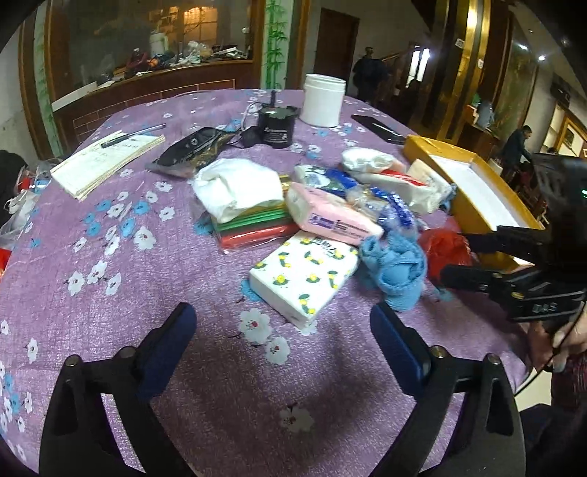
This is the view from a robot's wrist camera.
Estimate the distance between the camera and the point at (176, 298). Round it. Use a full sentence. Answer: The point at (176, 298) is at a depth of 15 centimeters.
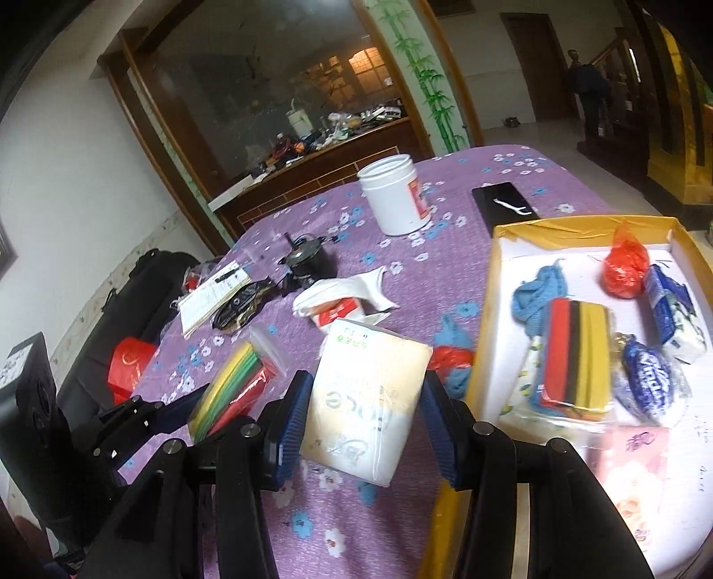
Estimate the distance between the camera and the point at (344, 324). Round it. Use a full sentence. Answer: The point at (344, 324) is at a depth of 12 centimeters.
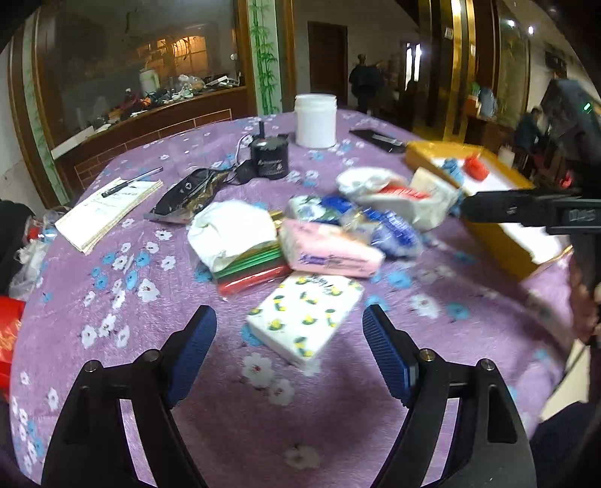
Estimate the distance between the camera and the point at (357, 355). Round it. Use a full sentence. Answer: The point at (357, 355) is at a depth of 15 centimeters.
